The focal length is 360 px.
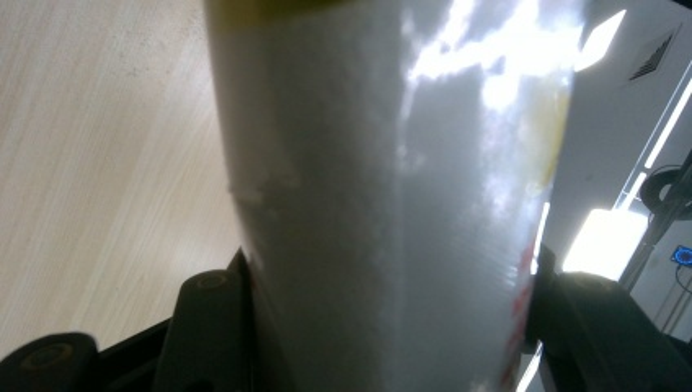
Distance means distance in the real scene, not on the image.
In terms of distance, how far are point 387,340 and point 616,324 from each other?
0.040m

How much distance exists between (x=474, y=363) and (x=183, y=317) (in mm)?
56

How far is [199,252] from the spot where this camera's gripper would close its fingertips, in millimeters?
290

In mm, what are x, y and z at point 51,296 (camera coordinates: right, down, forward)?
(-176, 60, 211)

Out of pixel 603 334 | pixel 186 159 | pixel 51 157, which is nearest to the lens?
pixel 603 334

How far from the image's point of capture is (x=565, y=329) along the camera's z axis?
65 millimetres

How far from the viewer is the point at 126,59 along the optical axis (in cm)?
18.6

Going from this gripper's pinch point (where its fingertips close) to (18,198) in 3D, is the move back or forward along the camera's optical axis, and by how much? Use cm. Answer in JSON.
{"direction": "forward", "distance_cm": 5.1}

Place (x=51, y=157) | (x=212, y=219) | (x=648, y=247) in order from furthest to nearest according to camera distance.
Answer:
(x=648, y=247) → (x=212, y=219) → (x=51, y=157)

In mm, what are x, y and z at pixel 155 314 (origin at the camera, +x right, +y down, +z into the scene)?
(-190, 119, 354)

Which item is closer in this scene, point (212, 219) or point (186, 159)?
point (186, 159)

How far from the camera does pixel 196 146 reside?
0.296 meters

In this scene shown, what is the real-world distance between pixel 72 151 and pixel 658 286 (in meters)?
1.054

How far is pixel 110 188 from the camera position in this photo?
0.719 ft

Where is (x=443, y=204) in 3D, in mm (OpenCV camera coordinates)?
(17, 2, 63)

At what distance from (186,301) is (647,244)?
38.37 inches

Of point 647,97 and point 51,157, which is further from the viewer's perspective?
point 647,97

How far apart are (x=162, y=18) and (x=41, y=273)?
15.7 centimetres

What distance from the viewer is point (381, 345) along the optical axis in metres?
0.065

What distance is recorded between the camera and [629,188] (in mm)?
848

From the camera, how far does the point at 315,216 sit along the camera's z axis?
0.060 m

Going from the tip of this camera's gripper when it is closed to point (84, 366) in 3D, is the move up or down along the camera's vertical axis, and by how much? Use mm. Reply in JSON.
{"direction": "down", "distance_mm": 21}

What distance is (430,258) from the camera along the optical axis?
0.209 feet

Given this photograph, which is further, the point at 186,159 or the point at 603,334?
the point at 186,159

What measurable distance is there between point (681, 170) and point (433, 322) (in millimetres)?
900

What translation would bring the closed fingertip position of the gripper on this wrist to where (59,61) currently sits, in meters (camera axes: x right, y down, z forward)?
(-0.132, -0.065, 0.040)

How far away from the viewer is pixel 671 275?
76.4 centimetres
